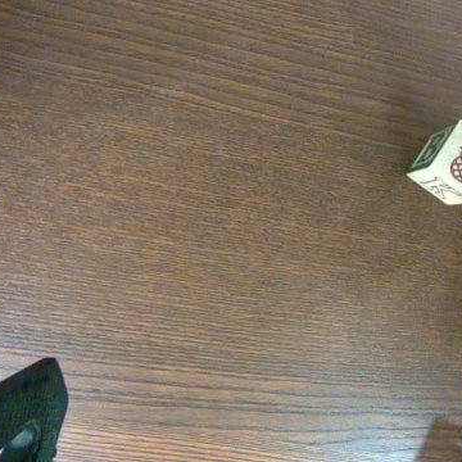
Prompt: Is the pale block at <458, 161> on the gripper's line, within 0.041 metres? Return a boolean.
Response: False

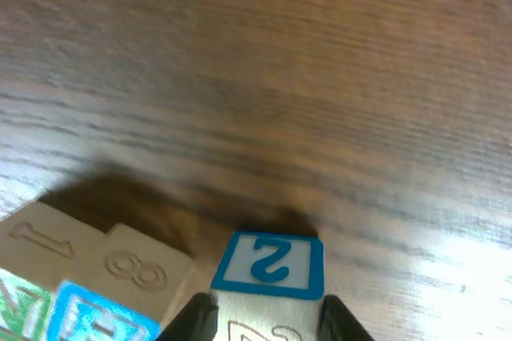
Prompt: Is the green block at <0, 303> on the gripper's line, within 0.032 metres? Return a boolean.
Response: False

